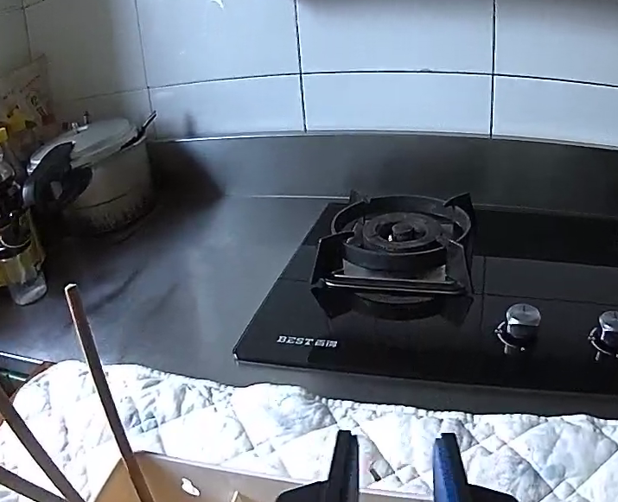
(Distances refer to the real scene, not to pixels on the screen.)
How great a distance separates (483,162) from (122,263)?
0.629 metres

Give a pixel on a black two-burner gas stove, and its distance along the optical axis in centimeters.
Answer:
(529, 325), 54.6 centimeters

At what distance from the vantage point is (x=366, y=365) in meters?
0.562

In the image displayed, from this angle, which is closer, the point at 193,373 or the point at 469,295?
the point at 193,373

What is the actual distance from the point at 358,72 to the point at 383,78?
45 mm

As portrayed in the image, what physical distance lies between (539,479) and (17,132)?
1106 mm

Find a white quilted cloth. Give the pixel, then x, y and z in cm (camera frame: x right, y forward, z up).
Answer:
(607,480), at (23.8, 35.2, -18.3)

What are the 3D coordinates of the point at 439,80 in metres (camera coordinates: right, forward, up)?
(0.210, 0.848, 0.291)

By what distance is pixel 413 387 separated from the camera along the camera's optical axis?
1.718 feet

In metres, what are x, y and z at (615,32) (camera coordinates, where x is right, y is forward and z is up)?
(0.473, 0.704, 0.372)

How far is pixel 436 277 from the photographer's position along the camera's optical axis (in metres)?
0.669

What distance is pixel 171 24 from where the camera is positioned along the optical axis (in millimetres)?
944

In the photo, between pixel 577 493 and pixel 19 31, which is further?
pixel 19 31

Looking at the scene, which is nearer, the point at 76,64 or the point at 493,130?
the point at 493,130

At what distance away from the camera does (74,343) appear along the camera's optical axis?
67.1 cm

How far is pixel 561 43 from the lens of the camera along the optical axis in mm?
747

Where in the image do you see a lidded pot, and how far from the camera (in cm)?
(105, 187), 91.5 cm

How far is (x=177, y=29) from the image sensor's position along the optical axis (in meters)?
0.947

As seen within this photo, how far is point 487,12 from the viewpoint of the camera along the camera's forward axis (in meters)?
0.765

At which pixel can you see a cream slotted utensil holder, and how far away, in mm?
(218, 498), 270 mm
